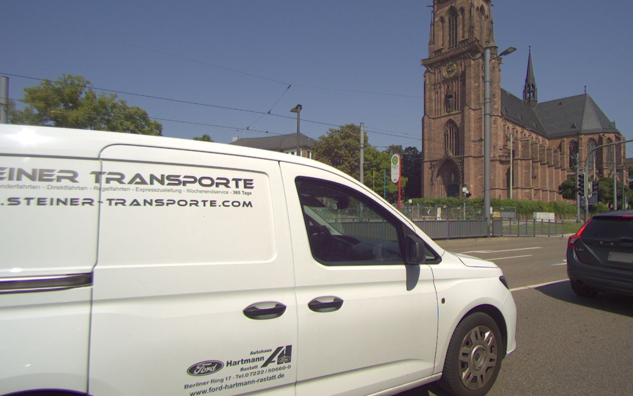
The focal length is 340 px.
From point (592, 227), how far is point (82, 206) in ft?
21.1

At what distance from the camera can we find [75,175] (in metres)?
1.56

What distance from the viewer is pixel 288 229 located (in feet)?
10.3

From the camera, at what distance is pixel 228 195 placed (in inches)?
69.8

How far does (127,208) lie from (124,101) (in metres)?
0.50

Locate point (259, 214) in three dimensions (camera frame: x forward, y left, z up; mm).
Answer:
(1847, 303, -87)

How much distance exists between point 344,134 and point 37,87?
7155cm

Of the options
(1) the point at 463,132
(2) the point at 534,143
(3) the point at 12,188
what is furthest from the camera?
(2) the point at 534,143

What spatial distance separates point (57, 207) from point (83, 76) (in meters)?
0.56

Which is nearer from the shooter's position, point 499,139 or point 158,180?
point 158,180

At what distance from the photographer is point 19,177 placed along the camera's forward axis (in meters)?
1.43

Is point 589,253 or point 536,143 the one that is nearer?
point 589,253

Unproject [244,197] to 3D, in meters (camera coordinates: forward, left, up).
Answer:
(1.81, 0.38, 0.00)

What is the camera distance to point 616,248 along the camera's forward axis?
193 inches

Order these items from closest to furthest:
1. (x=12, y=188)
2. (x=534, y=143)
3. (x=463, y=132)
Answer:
(x=12, y=188) < (x=463, y=132) < (x=534, y=143)

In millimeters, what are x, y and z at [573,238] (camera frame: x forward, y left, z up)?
(5344, -4101, -622)

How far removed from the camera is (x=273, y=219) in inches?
73.2

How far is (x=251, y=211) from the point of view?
5.93ft

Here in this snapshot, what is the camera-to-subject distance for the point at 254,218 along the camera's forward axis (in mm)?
1801

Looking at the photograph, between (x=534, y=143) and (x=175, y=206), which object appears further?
(x=534, y=143)

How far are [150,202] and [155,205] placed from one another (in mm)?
65

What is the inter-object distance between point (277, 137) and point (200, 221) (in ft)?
2.19

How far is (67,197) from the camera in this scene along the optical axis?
1.48 m
